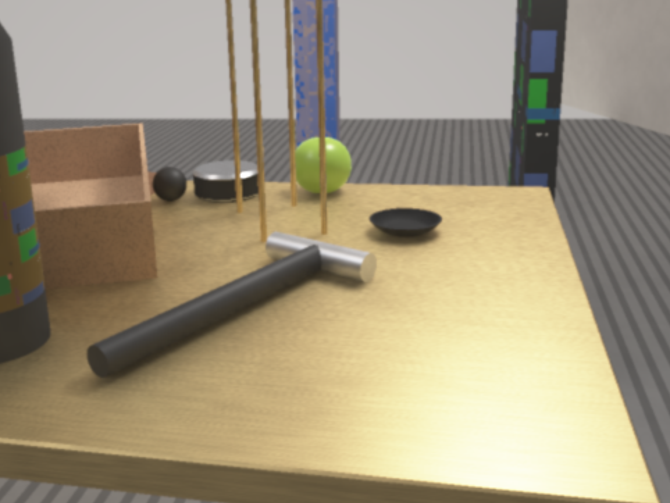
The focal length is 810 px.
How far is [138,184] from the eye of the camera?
1.067m

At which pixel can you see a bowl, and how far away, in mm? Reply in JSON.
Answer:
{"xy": [405, 221], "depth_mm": 891}

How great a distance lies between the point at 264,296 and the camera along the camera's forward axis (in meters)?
0.695

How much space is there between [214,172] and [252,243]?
0.179m

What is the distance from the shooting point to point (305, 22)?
2.396m

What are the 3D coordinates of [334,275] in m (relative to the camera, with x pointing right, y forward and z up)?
(-0.001, 0.754, -0.022)

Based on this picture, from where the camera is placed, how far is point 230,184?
974 millimetres

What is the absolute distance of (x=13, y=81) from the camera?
56.1cm

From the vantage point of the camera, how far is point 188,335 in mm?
628

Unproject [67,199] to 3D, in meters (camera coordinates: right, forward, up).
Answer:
(-0.338, 1.003, 0.066)

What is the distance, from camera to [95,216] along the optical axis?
2.361 ft

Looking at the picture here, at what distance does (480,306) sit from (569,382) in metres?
0.133

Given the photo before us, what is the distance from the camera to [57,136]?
106.6cm
